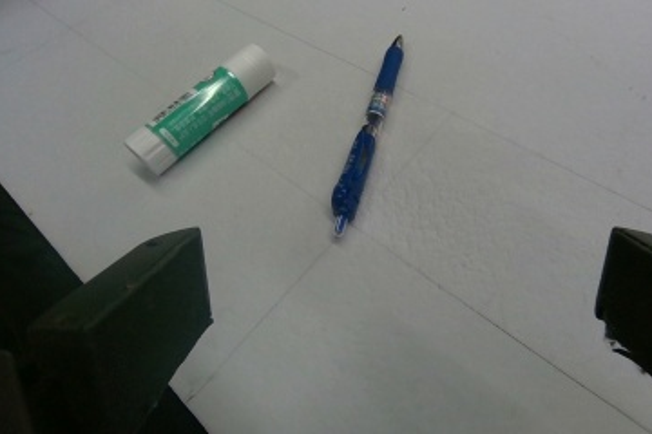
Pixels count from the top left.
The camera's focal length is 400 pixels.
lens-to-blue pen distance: 0.195 m.
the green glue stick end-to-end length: 0.095 m.
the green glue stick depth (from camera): 0.222 m.
